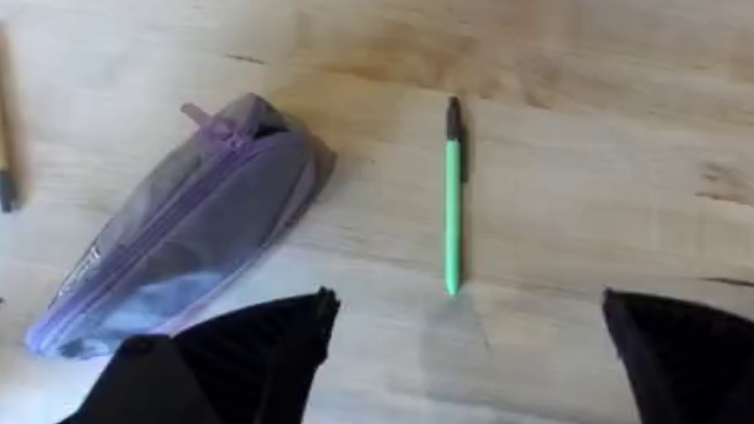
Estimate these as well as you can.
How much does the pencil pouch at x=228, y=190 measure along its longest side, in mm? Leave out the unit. 201
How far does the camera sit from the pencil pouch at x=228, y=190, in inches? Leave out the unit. 14.6
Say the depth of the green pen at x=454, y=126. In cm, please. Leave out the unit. 44.8
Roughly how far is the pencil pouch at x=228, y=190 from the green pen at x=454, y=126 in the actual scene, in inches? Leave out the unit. 6.6
